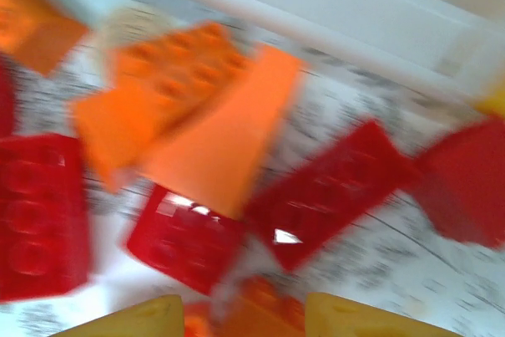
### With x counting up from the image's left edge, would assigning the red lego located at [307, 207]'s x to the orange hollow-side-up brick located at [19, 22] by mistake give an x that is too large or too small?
too large

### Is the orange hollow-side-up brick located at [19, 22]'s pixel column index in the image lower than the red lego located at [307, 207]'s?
yes

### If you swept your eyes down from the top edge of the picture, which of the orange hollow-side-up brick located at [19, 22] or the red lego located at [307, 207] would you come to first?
the orange hollow-side-up brick

